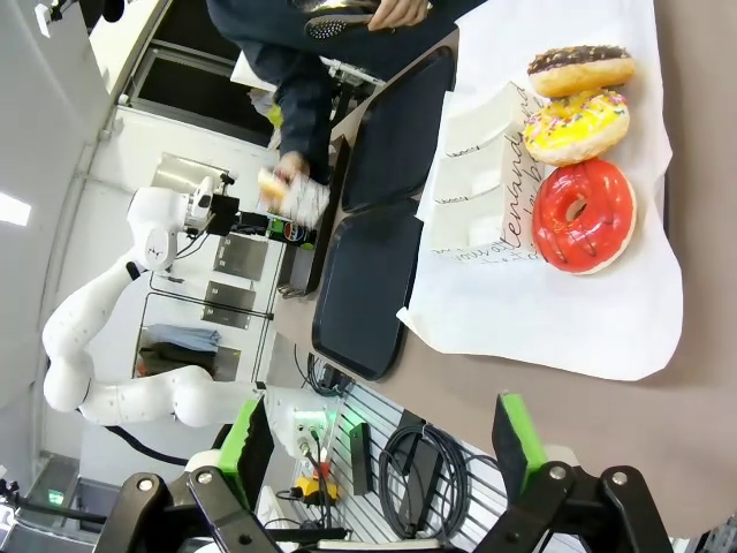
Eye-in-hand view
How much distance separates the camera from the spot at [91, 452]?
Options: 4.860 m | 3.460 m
3.460 m
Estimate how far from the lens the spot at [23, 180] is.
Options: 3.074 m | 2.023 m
2.023 m
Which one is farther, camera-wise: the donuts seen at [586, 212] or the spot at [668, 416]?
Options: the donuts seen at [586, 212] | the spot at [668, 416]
the donuts seen at [586, 212]
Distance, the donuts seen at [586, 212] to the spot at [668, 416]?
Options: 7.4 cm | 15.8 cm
15.8 cm
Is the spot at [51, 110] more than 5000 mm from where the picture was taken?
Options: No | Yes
No
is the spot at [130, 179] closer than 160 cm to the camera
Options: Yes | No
No
